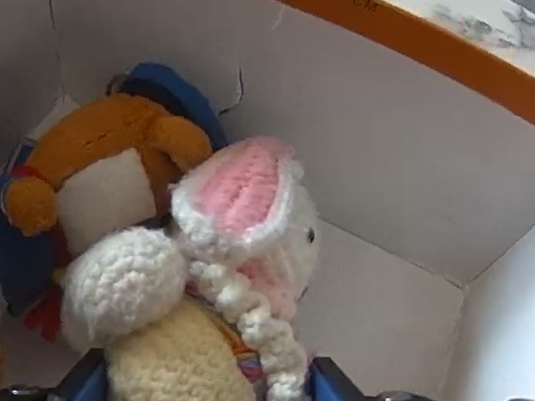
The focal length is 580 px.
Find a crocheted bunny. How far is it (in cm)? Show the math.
Pixel: (189, 313)
Opposite edges: (68, 340), (294, 309)
Span in the image = √((294 - 68)² + (340 - 309)²) = 228 px
Actual span ≈ 5.5 cm
Distance = focal length × actual span / span in the image = 580 × 5.5 / 228 = 14.0 cm
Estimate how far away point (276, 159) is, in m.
0.157
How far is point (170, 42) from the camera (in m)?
0.208
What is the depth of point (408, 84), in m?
0.181
